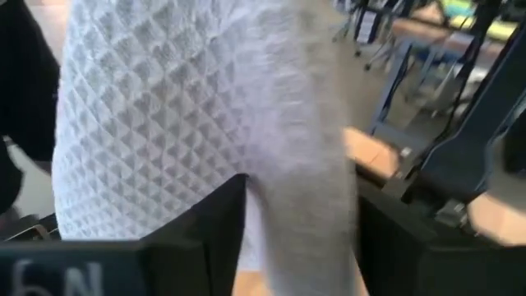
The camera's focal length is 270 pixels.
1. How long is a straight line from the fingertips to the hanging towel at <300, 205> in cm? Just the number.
2.0
